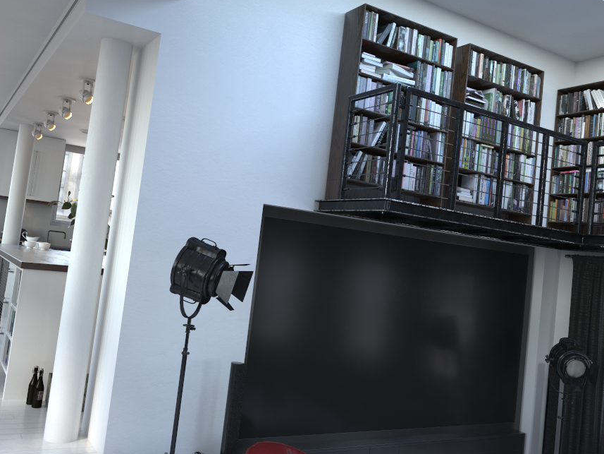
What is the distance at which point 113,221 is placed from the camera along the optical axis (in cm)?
497

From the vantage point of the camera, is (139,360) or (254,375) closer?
(139,360)

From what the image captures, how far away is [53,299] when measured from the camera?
18.9ft

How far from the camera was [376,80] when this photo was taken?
5.13 m

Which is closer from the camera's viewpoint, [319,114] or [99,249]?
[99,249]

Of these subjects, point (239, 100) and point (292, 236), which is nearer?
point (239, 100)

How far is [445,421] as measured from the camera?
6087mm

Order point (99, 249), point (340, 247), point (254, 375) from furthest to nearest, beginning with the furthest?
point (340, 247)
point (254, 375)
point (99, 249)

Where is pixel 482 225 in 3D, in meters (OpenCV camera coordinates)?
(1.42, -0.01, 4.86)

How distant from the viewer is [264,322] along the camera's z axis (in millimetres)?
5086

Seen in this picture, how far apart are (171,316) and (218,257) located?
88 centimetres

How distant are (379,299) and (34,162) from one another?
719 cm

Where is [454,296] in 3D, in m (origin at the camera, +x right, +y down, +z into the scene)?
(1.50, 0.68, 6.12)

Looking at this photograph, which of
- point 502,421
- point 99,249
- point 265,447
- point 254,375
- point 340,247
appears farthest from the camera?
point 502,421

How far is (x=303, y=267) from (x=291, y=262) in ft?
0.41

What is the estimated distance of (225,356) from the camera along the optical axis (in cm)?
480

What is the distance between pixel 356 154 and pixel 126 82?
1.89m

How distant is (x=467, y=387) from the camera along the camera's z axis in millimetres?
6229

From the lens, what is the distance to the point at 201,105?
15.3 feet

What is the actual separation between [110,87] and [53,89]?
245cm

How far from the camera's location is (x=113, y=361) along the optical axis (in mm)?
4440

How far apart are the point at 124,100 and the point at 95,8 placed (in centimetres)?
77

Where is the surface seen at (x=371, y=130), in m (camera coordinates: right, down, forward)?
(0.57, -0.79, 5.11)
